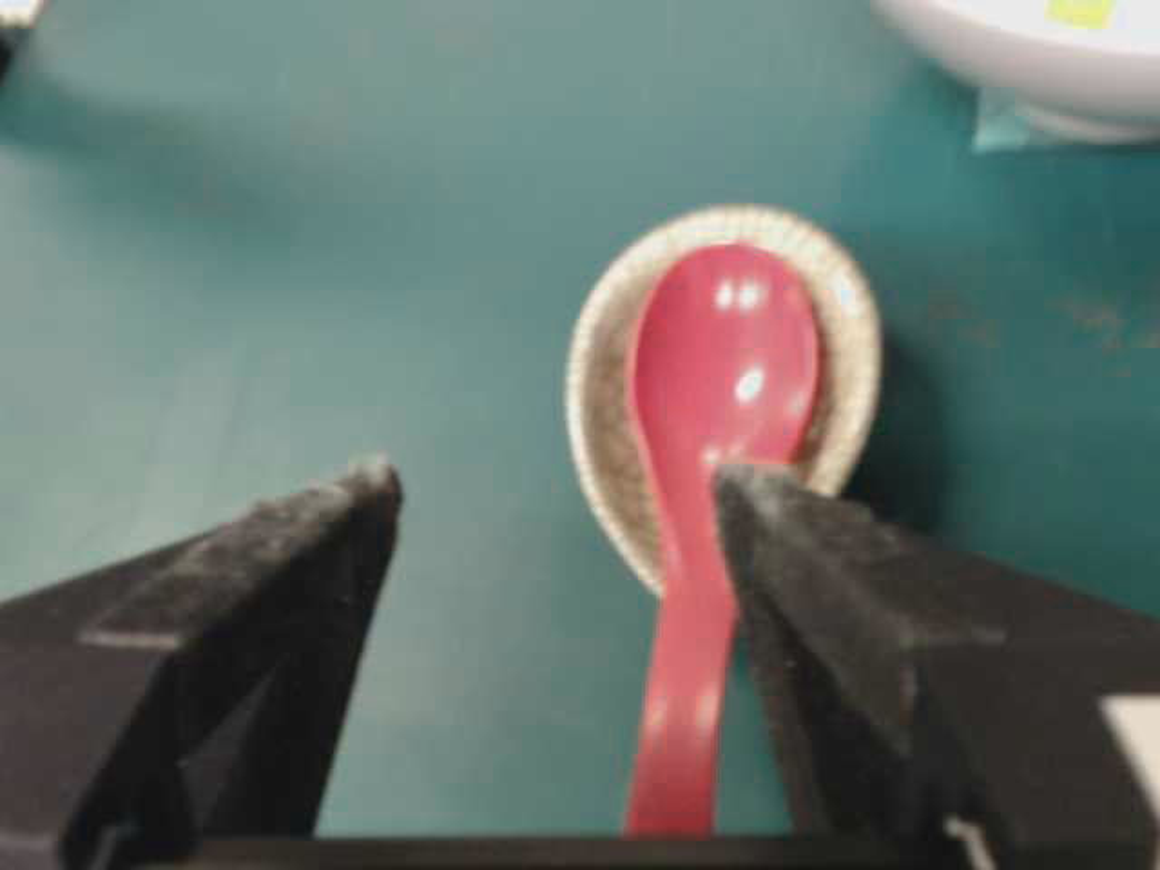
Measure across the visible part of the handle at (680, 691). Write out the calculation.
Actual span ≈ 1.4 cm
Endpoints: (647, 687), (722, 698)
Span in pixels = sqrt((722 - 647)^2 + (698 - 687)^2) = 76 px
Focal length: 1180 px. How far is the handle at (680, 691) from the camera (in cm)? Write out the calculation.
Depth = focal length * actual span / span in pixels = 1180 * 1.4 / 76 = 21.7 cm
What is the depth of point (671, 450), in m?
0.255
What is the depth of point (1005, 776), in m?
0.085
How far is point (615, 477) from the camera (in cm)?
25.7
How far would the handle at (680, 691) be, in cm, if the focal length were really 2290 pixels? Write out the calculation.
Depth = focal length * actual span / span in pixels = 2290 * 1.4 / 76 = 42.2 cm
